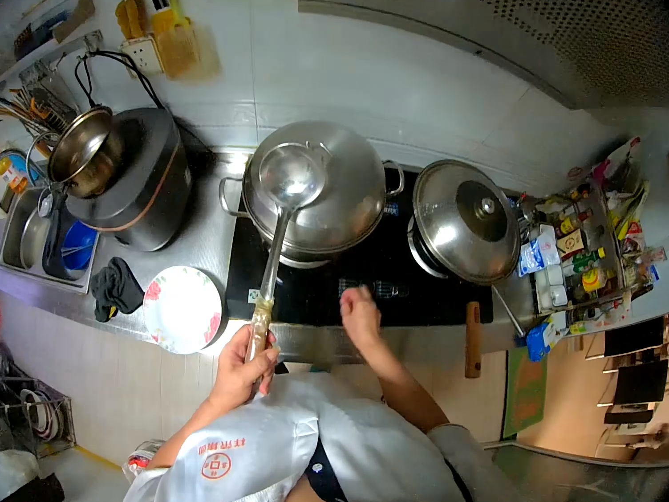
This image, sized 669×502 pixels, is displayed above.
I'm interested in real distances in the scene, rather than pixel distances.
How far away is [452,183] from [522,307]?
1.790 ft

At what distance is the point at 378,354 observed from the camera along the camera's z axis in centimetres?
46.7

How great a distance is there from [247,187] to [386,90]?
47.3cm

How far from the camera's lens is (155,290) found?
55.1cm

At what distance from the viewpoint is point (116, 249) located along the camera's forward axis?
1.872 ft

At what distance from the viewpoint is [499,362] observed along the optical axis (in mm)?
1344

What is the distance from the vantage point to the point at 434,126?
66.8 centimetres

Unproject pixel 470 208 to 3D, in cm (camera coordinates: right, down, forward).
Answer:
(30.7, -9.4, 55.7)

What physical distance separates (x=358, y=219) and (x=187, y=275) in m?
0.414

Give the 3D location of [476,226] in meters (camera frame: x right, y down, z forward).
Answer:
(0.312, -0.052, 0.543)

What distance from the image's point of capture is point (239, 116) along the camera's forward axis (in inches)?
23.21

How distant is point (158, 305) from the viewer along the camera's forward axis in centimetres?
54.1

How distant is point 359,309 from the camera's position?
1.690 ft

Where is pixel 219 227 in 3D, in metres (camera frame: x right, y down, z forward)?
(-0.295, -0.059, 0.657)

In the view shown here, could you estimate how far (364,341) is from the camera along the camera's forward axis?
19.00 inches
